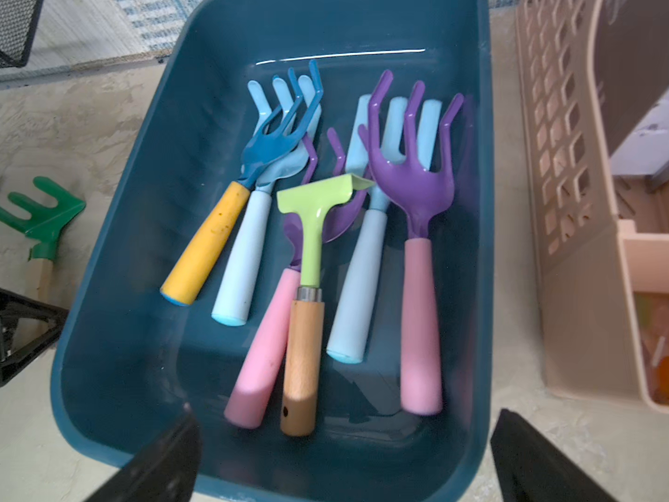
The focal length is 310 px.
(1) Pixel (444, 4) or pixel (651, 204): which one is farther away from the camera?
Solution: pixel (444, 4)
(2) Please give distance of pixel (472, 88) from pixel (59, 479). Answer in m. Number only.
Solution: 0.410
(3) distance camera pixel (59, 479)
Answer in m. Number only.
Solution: 0.251
